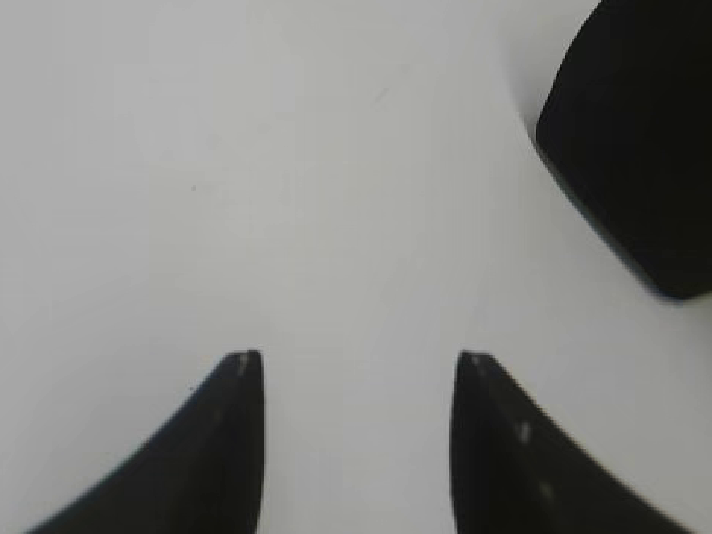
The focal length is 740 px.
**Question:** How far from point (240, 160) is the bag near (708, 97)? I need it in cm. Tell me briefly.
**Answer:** It comes to 24.0 cm.

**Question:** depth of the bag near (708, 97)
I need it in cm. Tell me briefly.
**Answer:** About 33.6 cm from the camera.

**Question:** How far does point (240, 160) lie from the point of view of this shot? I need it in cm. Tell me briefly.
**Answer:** Around 41.9 cm.

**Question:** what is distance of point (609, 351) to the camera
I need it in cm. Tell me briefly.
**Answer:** Close to 36.3 cm.

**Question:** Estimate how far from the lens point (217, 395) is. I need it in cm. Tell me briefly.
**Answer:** About 10.2 cm.

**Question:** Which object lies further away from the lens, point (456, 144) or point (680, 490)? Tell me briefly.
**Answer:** Point (456, 144) is further.

